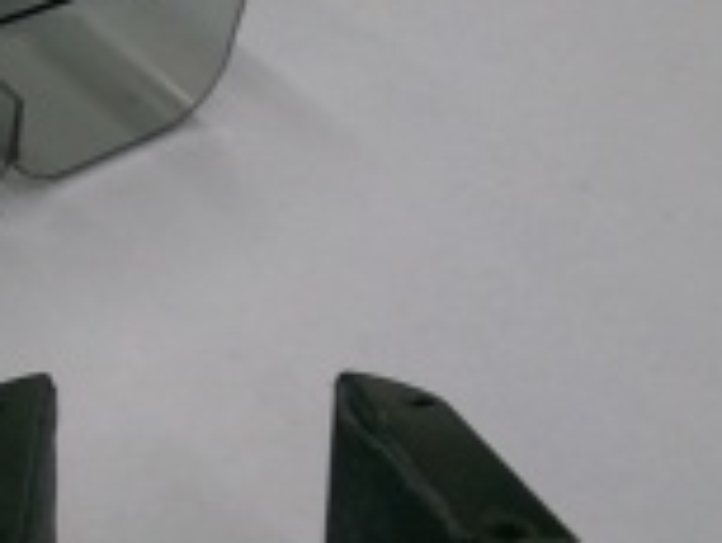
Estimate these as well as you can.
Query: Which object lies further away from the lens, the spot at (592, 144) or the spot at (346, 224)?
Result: The spot at (592, 144)
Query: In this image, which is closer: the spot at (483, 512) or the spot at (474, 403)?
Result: The spot at (483, 512)
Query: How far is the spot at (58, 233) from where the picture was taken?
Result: 20.2 centimeters
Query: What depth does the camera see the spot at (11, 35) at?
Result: 17.2 centimeters
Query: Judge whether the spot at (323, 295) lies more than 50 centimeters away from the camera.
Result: Nope
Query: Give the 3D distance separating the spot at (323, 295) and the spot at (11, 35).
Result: 8.1 centimeters
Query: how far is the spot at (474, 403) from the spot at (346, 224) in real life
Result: 5.0 centimeters
